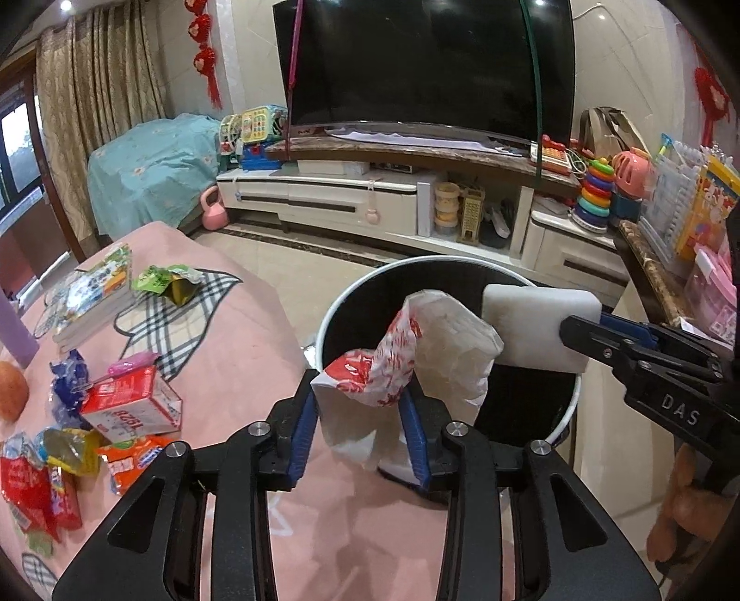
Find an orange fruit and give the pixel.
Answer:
(11, 390)

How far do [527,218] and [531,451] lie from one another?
988mm

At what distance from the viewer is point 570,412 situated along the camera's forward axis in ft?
0.43

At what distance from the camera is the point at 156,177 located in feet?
3.76

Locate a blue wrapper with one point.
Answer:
[69,374]

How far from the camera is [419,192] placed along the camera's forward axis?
934 millimetres

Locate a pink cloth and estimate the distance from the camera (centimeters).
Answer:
(241, 333), 24.7 centimeters

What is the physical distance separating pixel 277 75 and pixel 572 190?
5.006 ft

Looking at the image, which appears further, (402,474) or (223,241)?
(223,241)

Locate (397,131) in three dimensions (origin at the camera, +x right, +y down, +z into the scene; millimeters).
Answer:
(164, -684, 983)

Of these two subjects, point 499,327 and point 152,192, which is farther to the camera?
point 152,192

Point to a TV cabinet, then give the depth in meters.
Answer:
[352,194], 1.051 meters

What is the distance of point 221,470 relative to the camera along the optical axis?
0.06 m

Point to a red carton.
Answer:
(131, 408)

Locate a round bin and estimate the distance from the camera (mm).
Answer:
(333, 318), 222 mm

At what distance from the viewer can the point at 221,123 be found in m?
1.26

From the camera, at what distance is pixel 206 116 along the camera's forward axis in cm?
137.2

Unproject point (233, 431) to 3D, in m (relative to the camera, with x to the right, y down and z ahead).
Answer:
(-0.088, 0.092, 0.178)

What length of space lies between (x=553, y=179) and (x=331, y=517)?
965 millimetres

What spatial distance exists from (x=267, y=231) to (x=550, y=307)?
4.828 ft

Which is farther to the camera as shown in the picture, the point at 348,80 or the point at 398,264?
the point at 348,80

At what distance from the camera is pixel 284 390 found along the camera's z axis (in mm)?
198

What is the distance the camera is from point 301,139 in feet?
3.76
